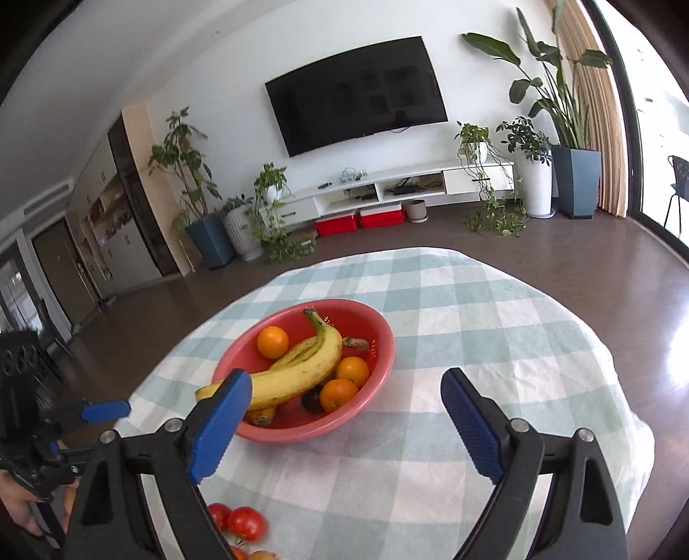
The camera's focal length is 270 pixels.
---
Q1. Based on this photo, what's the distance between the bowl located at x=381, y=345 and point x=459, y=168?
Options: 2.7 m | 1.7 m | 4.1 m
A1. 1.7 m

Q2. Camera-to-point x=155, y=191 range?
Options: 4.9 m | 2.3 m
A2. 2.3 m

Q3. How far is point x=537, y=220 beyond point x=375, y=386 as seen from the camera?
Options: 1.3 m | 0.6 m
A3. 1.3 m

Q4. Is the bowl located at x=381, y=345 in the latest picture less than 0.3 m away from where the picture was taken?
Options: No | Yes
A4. Yes

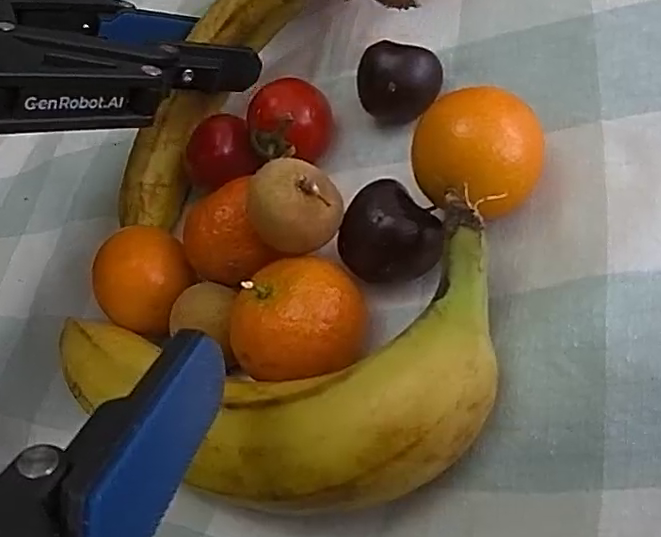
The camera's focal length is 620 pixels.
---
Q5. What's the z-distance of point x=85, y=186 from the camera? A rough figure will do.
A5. 0.3 m

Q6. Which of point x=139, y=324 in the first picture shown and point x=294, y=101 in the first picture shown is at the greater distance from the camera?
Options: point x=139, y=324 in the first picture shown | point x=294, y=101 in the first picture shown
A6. point x=139, y=324 in the first picture shown

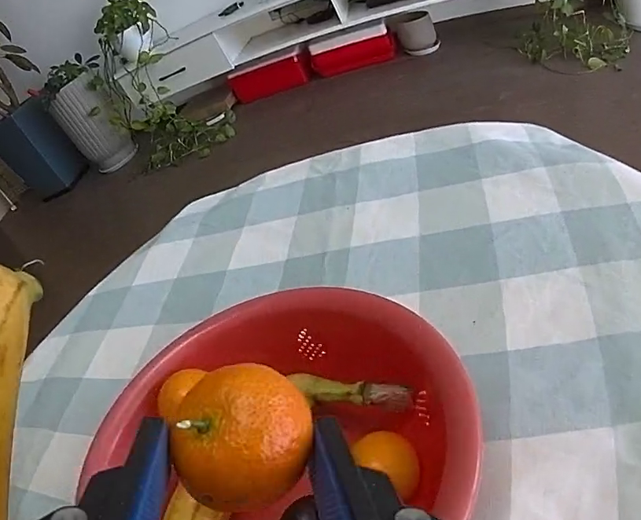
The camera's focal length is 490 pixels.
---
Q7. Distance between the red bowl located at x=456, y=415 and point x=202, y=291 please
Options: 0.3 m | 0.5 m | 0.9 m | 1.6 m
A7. 0.3 m

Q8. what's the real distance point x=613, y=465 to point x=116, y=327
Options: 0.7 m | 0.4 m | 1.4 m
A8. 0.4 m

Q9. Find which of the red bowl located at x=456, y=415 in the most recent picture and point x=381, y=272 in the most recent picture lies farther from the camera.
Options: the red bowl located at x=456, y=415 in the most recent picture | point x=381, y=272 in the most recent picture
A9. point x=381, y=272 in the most recent picture

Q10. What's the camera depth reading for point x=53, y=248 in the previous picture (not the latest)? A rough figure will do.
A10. 0.3 m

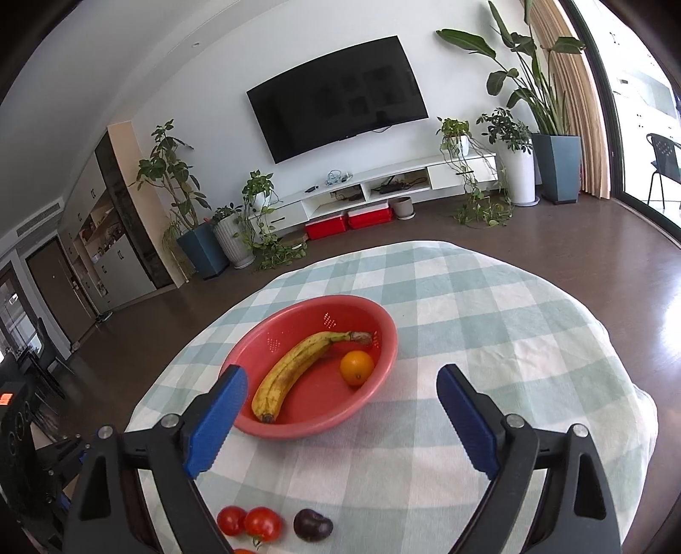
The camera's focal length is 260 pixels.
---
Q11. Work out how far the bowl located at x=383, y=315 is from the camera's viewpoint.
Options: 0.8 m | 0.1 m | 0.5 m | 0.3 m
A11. 0.3 m

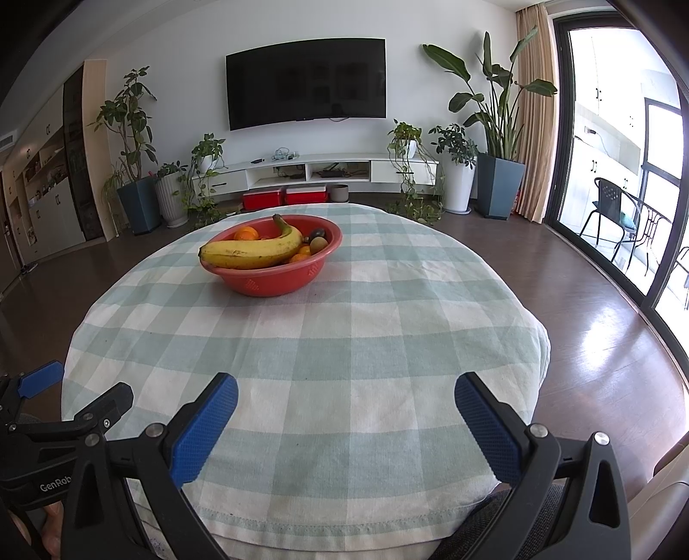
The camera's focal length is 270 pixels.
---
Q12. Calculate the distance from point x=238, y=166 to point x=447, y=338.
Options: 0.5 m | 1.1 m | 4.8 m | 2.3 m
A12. 2.3 m

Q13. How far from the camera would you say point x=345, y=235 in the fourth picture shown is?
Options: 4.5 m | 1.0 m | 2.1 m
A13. 2.1 m

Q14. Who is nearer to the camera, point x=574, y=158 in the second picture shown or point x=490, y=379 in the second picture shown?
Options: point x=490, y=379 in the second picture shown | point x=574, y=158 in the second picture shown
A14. point x=490, y=379 in the second picture shown

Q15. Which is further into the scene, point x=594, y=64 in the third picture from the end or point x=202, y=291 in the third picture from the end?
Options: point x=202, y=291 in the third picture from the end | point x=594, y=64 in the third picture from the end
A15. point x=594, y=64 in the third picture from the end

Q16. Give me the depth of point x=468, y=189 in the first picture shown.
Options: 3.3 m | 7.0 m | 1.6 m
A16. 1.6 m

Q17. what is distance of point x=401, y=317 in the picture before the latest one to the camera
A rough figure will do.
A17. 0.3 m

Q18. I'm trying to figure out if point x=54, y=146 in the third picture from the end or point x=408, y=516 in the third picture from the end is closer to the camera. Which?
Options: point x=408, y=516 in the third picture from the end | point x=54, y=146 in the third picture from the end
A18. point x=408, y=516 in the third picture from the end

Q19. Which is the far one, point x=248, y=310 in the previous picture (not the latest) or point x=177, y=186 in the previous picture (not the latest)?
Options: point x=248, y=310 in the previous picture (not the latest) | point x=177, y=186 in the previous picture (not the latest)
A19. point x=177, y=186 in the previous picture (not the latest)

